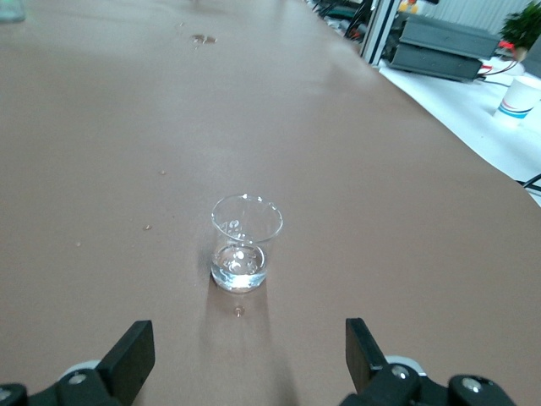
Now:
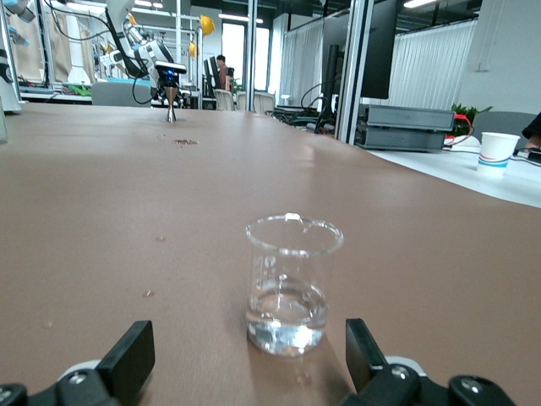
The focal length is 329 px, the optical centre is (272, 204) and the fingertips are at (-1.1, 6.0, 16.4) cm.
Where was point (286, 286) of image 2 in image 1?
[242, 243]
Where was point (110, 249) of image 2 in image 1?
[121, 178]
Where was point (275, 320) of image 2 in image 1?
[230, 270]
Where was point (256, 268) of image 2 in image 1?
[222, 229]
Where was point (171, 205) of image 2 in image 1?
[176, 133]
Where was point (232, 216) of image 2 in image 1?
[229, 152]
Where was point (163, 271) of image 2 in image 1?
[161, 206]
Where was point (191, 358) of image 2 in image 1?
[169, 285]
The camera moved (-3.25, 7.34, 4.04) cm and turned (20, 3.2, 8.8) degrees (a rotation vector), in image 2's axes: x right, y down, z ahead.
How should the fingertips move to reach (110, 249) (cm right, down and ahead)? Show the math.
Same point in image 1: (121, 178)
Lens distortion: small
With the camera's turn undone = (121, 178) rotated by (-20, -3.2, -8.8) degrees = (97, 323)
Parallax in y = 323 - 249 = 74 px
Pixels from centre = 323 - 204 = 119 px
Depth = (focal length · move down - pixels from centre · move ahead) / parallax = (329 · 7.34 - 119 · 4.04) / 74 = (2414.86 - 480.76) / 74 = 1934.1 / 74 = 26.1 cm
Right of the camera ≈ -13.0 cm
Down from the camera ≈ 3.6 cm
From the fingertips = (right, down, depth) - fingertips = (-13.0, 3.6, 26.1) - (-1.1, 6.0, 16.4) = (-11.9, -2.4, 9.7) cm
Between the fingers? no
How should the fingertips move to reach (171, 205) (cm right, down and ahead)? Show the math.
Same point in image 1: (176, 133)
Lens distortion: small
With the camera's turn undone = (176, 133) rotated by (-20, -3.2, -8.8) degrees = (155, 266)
Parallax in y = 266 - 205 = 61 px
Pixels from centre = 266 - 204 = 62 px
Depth = (focal length · move down - pixels from centre · move ahead) / parallax = (329 · 7.34 - 62 · 4.04) / 61 = (2414.86 - 250.48) / 61 = 2164.38 / 61 = 35.5 cm
Right of the camera ≈ -11.0 cm
Down from the camera ≈ 0.2 cm
From the fingertips = (right, down, depth) - fingertips = (-11.0, 0.2, 35.5) - (-1.1, 6.0, 16.4) = (-9.9, -5.8, 19.1) cm
Between the fingers? no
